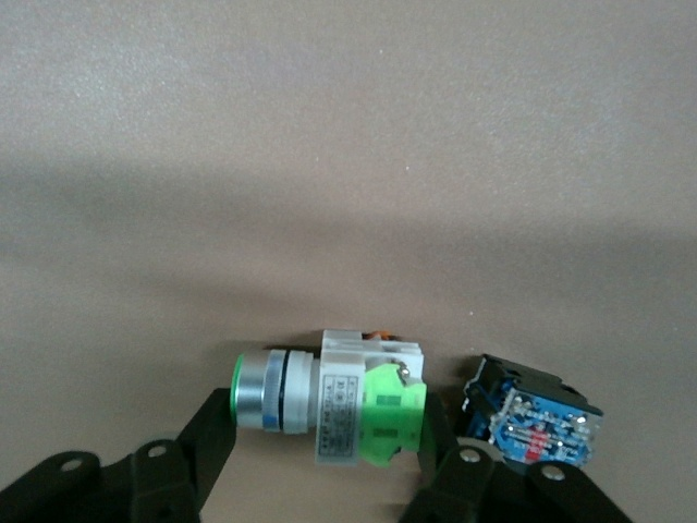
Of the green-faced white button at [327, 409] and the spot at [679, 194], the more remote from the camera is the spot at [679, 194].
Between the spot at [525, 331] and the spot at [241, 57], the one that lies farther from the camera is the spot at [525, 331].
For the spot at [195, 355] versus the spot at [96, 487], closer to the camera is the spot at [96, 487].
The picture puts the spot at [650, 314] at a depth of 0.154 m.
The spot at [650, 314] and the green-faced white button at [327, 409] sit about 0.123 m from each other.
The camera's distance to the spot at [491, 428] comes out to 0.131 m.
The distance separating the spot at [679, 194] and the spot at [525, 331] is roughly 0.070 m.
